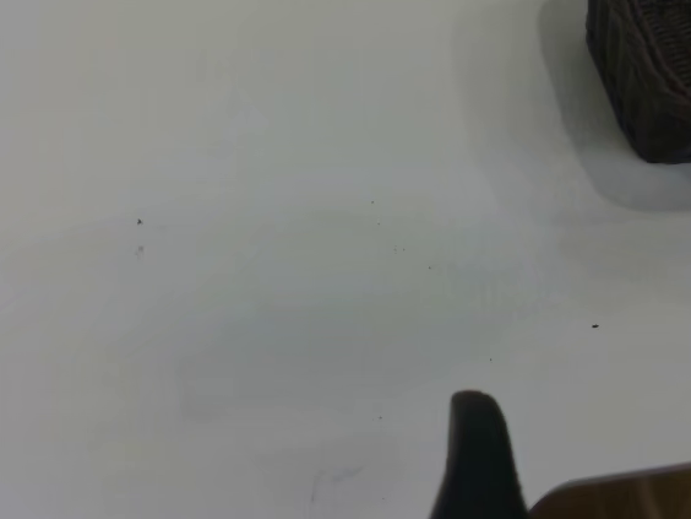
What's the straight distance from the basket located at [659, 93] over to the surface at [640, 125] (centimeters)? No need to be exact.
Around 7 cm

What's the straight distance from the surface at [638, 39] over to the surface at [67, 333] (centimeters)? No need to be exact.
Around 38 cm

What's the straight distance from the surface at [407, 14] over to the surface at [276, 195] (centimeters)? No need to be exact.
Around 19 cm

